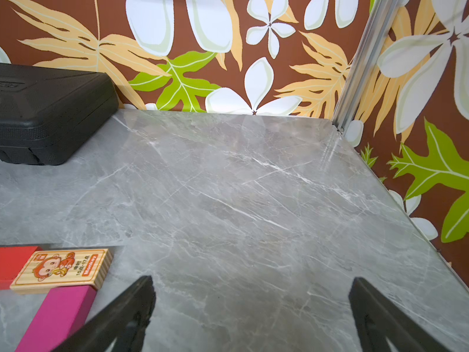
1. How much must you move, and which ways, to put your fingers on the magenta block at pixel (59, 318)? Tell me briefly.
0.143 m left, 0.065 m down and 0.022 m forward in the gripper frame.
2. What distance lies between the monkey-printed wood block at pixel (52, 269) and the tips of the gripper? Tell me briefly.
approx 0.187 m
